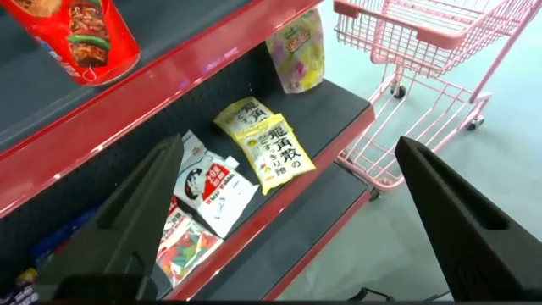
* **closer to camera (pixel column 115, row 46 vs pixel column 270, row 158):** Pixel column 115, row 46
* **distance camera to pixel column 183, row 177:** 63.4cm
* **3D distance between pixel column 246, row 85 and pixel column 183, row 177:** 32.6cm
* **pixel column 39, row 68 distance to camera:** 28.7cm
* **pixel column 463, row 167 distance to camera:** 111.7cm
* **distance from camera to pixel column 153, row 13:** 31.2cm
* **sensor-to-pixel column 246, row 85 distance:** 79.9cm
